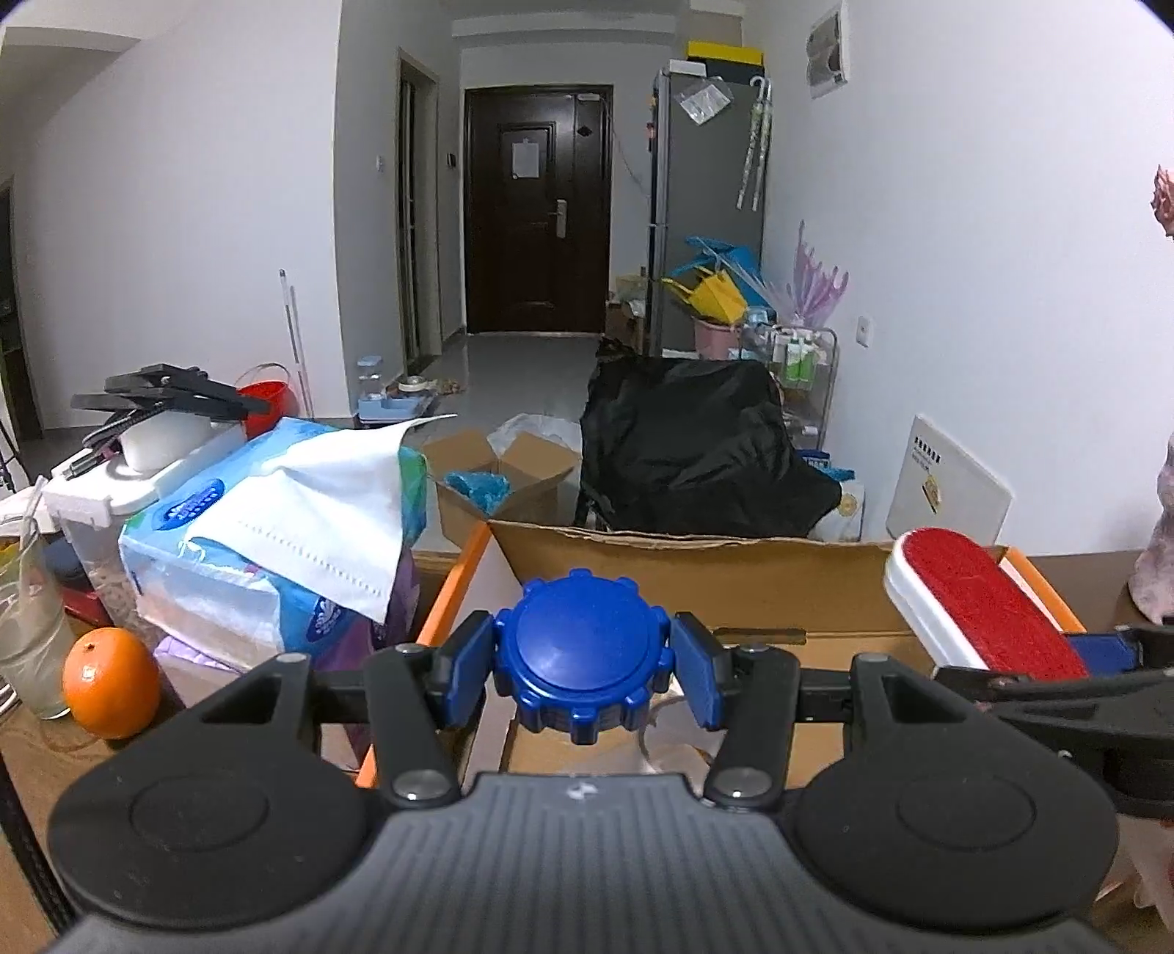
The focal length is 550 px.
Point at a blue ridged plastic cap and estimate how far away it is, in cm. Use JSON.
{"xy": [585, 657], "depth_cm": 13.2}
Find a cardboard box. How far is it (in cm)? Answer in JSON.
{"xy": [536, 465], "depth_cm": 168.3}
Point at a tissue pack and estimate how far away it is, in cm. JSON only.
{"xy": [234, 610], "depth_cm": 17.0}
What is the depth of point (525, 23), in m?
2.963
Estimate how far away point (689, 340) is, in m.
2.589
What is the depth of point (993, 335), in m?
0.856
